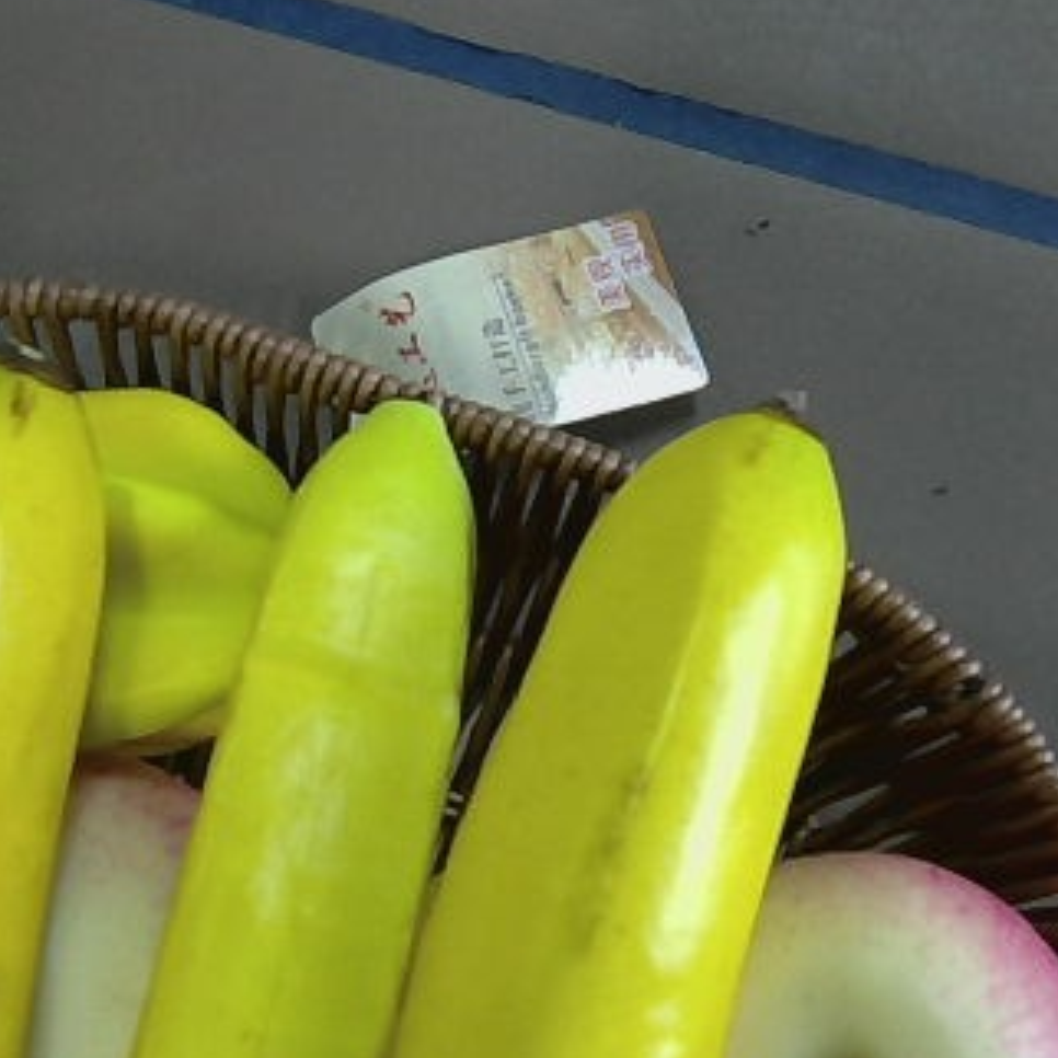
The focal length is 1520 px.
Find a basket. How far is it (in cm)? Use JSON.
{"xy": [928, 760], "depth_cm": 26.1}
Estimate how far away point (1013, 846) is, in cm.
25.5
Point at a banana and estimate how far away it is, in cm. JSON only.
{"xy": [576, 964], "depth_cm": 18.6}
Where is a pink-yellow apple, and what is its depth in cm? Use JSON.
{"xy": [133, 809], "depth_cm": 21.8}
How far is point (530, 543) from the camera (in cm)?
26.1
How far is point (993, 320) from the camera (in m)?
0.304
